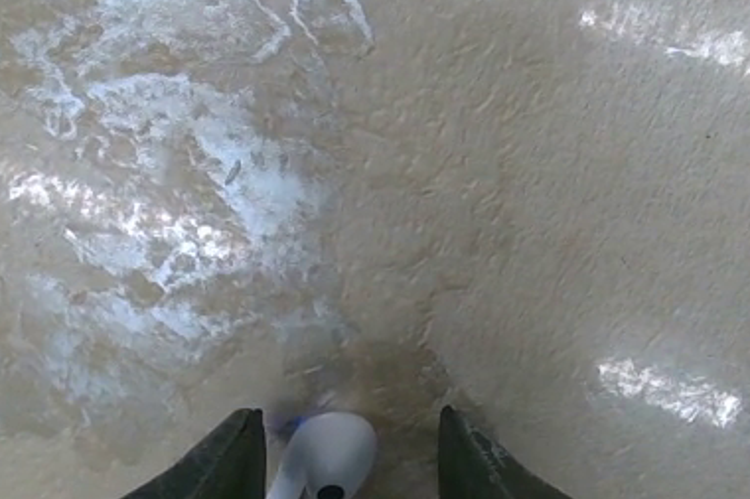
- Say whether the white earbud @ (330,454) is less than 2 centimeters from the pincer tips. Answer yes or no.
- yes
